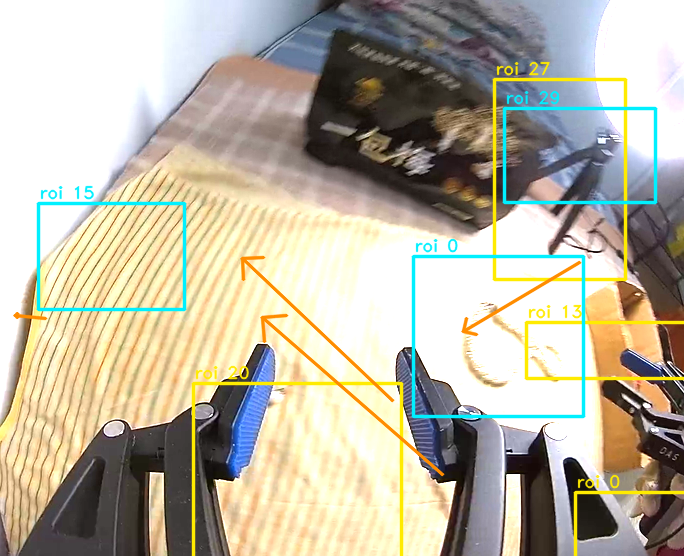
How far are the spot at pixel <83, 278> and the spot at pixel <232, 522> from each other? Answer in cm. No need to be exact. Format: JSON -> {"value_cm": 20}
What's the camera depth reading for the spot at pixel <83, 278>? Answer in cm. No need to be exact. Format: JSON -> {"value_cm": 17}
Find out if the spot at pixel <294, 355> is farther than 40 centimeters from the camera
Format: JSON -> {"value": false}
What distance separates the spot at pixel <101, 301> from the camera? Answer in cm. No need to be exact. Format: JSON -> {"value_cm": 17}
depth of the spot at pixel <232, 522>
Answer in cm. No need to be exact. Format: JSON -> {"value_cm": 14}
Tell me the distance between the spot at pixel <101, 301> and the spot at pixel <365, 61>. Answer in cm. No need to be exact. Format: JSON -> {"value_cm": 28}
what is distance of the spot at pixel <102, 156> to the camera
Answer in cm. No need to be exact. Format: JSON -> {"value_cm": 21}
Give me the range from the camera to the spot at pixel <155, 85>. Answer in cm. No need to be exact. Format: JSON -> {"value_cm": 24}
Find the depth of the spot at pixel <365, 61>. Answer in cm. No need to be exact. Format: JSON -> {"value_cm": 22}
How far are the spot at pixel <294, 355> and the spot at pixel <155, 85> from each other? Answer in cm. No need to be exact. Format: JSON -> {"value_cm": 31}
